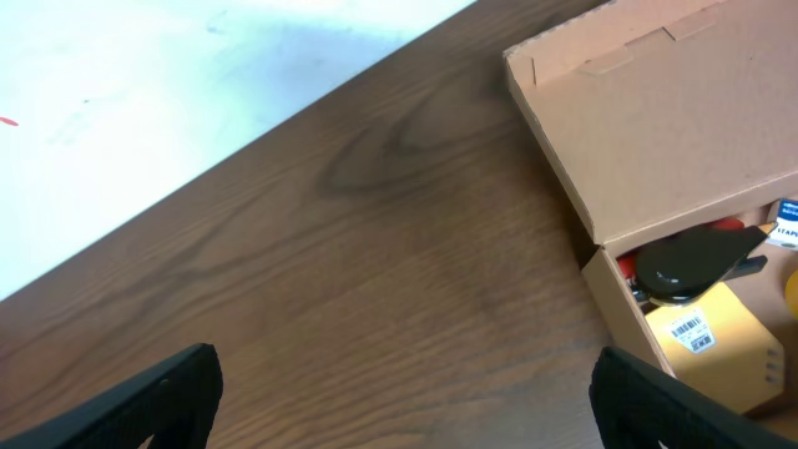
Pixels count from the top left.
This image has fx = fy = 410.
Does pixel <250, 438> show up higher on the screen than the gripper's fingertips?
No.
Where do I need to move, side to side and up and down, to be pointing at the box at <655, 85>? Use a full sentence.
The in-plane displacement between the gripper axis and the box at <655, 85> amounts to 17.0 centimetres to the right and 3.8 centimetres up.
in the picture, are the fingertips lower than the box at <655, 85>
Yes.
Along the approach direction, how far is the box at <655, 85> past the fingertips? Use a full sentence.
Along where the gripper points, the separation between its tips and the box at <655, 85> is 21.3 centimetres.
